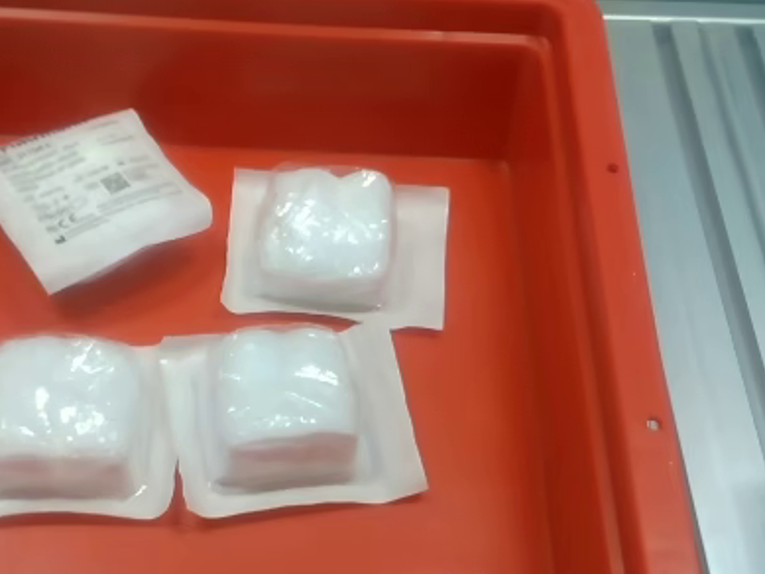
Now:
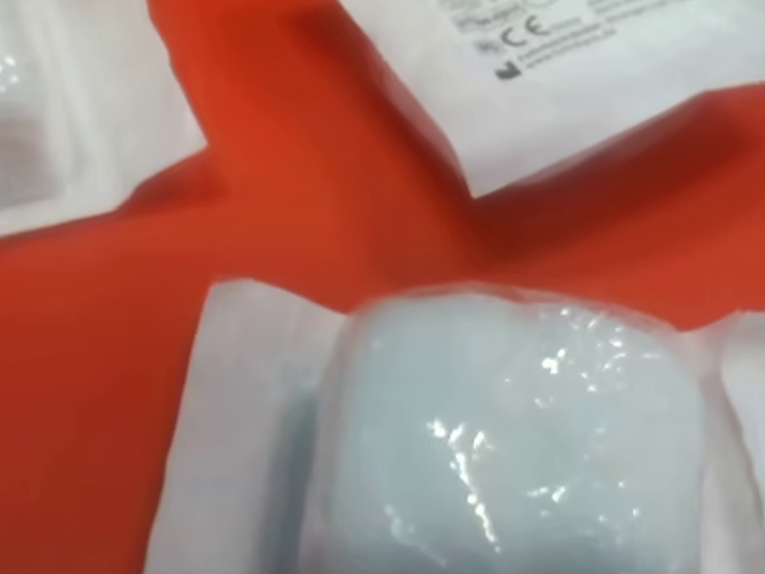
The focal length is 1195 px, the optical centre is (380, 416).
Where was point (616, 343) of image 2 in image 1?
[98, 353]
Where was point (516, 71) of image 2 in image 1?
[64, 240]
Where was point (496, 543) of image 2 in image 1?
[49, 430]
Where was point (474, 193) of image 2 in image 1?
[49, 292]
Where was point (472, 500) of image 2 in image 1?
[41, 414]
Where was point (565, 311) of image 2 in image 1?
[82, 341]
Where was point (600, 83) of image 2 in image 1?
[101, 243]
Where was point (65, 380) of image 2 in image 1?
out of view
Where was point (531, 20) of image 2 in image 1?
[72, 215]
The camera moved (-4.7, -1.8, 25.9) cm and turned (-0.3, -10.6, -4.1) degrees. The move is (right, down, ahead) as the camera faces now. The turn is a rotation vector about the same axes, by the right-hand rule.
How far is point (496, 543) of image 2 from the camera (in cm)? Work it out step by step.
In image 1: (49, 430)
Lens distortion: small
Corrected for the turn = (49, 430) rotated by (0.3, 10.6, 4.1) degrees = (278, 408)
Disparity in x = 278 - 496 = -218 px
Pixels from centre = 278 - 380 = -102 px
Depth = (focal length × move right - pixels from centre × move ahead) / disparity = (1195 × (-4.7) - (-102) × 25.9) / (-218) = (-5616.5 - (-2641.8)) / (-218) = -2974.7 / (-218) = 13.6 cm
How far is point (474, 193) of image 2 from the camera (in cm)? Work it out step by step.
In image 1: (49, 292)
Lens distortion: small
Corrected for the turn = (49, 292) rotated by (0.3, 10.6, 4.1) degrees = (287, 275)
Disparity in x = 287 - 474 = -187 px
Pixels from centre = 287 - 380 = -93 px
Depth = (focal length × move right - pixels from centre × move ahead) / disparity = (1195 × (-4.7) - (-93) × 25.9) / (-187) = (-5616.5 - (-2408.7)) / (-187) = -3207.8 / (-187) = 17.2 cm
